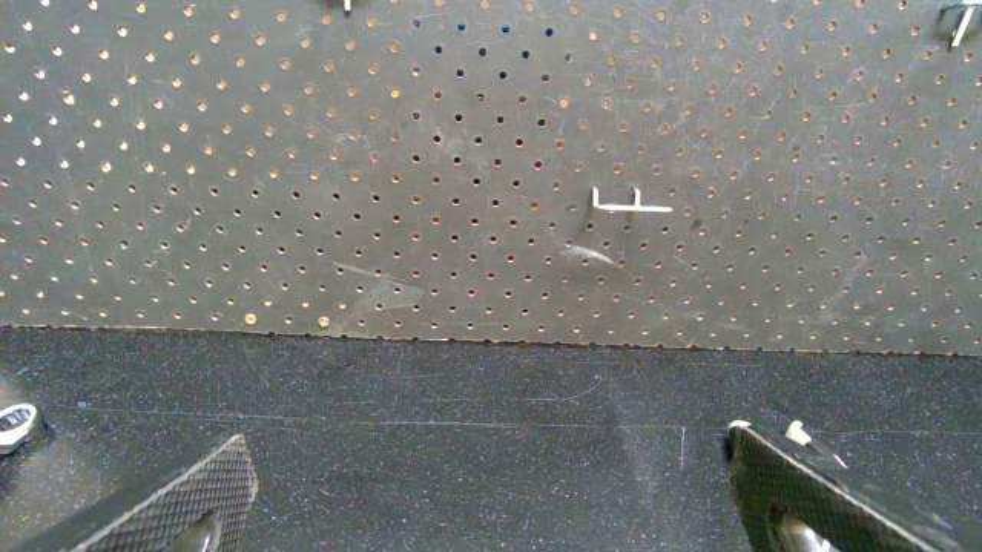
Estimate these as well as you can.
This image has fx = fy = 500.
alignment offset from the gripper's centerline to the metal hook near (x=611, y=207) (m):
right by 0.069 / down by 0.030
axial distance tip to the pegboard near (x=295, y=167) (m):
0.236
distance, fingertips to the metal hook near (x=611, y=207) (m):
0.255
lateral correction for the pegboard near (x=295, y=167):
left
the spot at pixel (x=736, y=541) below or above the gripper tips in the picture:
below
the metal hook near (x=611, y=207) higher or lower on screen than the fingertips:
higher
